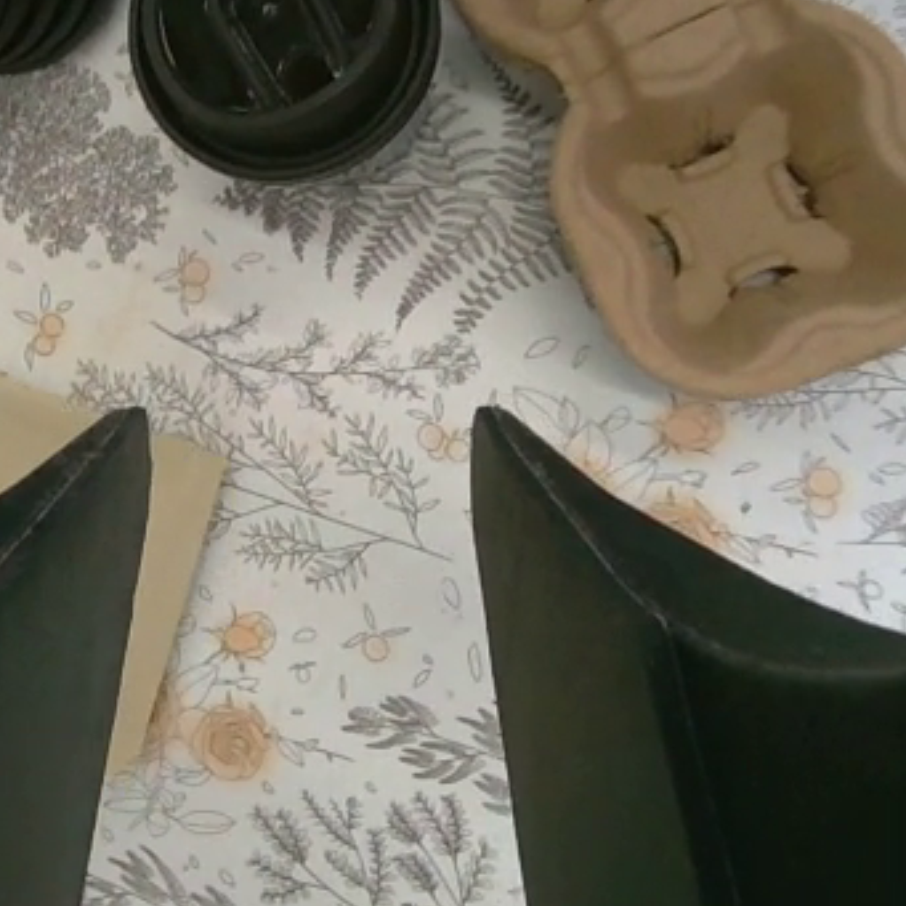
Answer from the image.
- Estimate from the photo: is the brown pulp cup carrier within 15 centimetres of the gripper's fingertips in a straight line?
Options: Yes | No
- No
- Is the black lid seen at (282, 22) at a distance of more than 40 centimetres from the gripper's fingertips, in a straight line?
Options: No | Yes
- No
